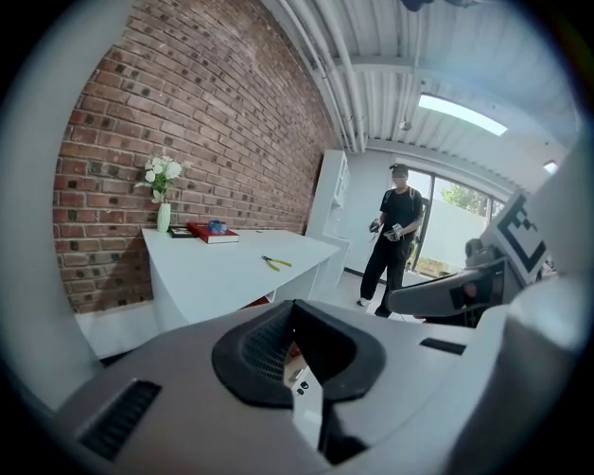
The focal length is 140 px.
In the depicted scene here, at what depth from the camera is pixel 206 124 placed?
526mm

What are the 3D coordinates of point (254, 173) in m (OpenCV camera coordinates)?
(-0.298, -0.454, 0.936)

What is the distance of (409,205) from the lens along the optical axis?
1200 mm

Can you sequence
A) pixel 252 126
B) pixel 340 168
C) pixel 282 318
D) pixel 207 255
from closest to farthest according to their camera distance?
pixel 282 318, pixel 207 255, pixel 252 126, pixel 340 168

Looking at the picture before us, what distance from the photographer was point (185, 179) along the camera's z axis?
55.2 cm

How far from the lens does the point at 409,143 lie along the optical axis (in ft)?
7.231

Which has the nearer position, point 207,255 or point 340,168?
point 207,255

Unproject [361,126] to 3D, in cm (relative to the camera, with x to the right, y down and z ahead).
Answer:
(101.4, -172.0, 176.1)

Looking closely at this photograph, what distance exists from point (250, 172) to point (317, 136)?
1.229 meters

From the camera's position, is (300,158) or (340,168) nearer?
(300,158)

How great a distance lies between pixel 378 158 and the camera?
257.2 cm

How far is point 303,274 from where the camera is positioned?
102.0 centimetres

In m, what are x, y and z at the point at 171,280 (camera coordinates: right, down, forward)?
(-0.276, 0.097, 0.247)

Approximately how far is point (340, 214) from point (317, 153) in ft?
4.346

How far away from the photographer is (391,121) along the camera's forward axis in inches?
71.49

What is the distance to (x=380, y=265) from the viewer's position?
1487 mm

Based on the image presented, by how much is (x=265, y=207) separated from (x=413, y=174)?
11.162ft

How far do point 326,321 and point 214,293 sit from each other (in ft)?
0.904

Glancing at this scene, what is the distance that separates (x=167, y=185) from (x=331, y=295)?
193.8 cm

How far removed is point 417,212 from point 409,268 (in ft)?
7.031

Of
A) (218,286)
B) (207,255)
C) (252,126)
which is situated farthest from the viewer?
(252,126)

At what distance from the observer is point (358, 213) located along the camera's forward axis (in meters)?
2.810

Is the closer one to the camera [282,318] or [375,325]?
[375,325]
